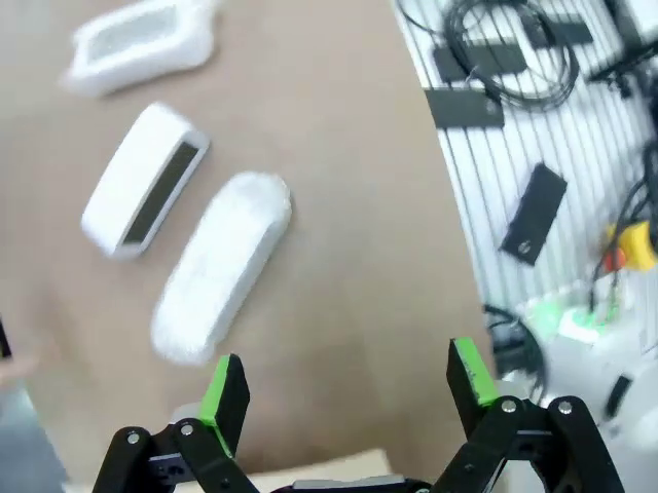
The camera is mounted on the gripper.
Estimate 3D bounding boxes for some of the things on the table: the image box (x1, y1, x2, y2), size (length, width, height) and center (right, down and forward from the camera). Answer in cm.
white plastic device: [151, 172, 291, 365]; [20.1, 5.8, 7.9]; [-9.7, 3.1, 31.6] cm
white plastic device: [81, 103, 210, 259]; [13.4, 5.5, 7.1]; [-16.8, -6.0, 31.7] cm

